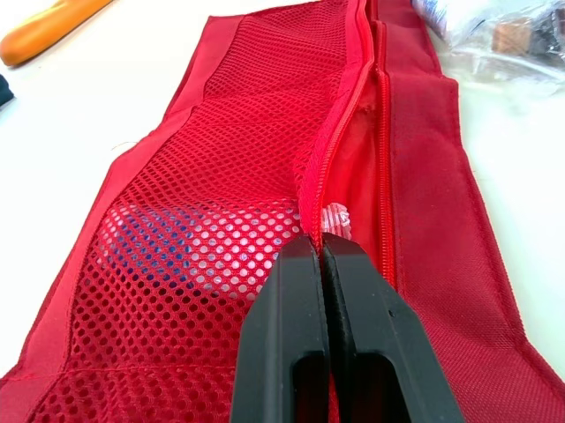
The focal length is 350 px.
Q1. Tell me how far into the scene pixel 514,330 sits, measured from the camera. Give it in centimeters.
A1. 10.1 cm

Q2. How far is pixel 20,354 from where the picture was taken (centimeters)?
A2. 12.2 cm

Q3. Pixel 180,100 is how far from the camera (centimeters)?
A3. 21.5 cm

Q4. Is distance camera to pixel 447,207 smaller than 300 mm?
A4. Yes

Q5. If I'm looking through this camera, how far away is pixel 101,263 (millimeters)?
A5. 126 mm

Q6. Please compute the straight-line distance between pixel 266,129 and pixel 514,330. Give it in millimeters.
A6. 123 mm

